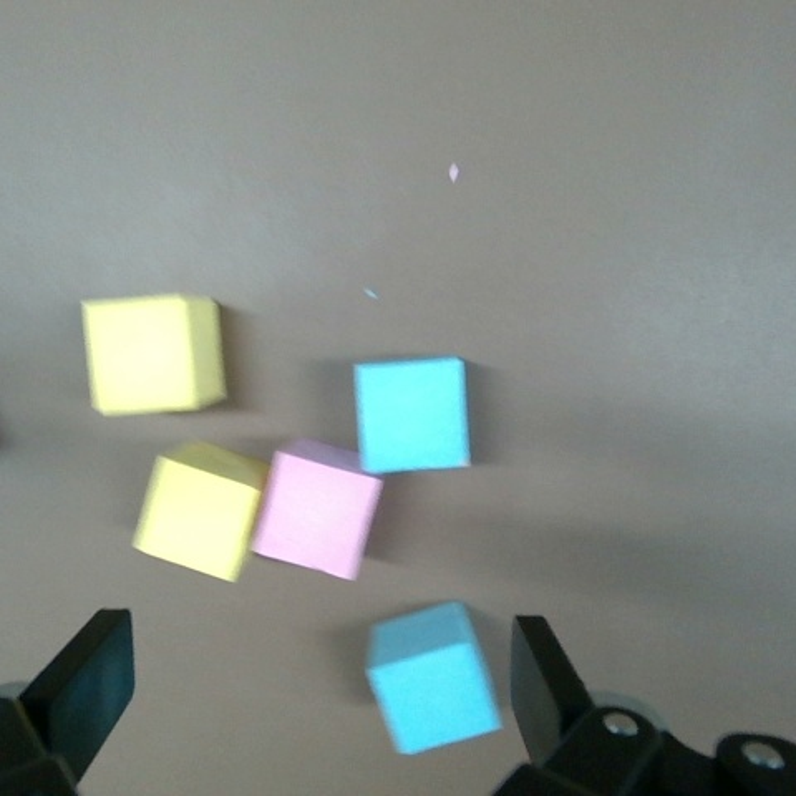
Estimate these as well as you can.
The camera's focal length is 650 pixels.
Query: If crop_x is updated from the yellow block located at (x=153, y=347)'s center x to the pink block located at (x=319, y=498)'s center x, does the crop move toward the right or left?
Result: right
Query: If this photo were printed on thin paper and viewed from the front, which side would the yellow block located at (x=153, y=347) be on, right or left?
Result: left
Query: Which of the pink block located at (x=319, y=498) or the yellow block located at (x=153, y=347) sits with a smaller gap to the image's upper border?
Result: the yellow block
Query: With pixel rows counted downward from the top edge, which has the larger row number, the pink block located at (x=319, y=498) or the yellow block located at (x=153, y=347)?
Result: the pink block
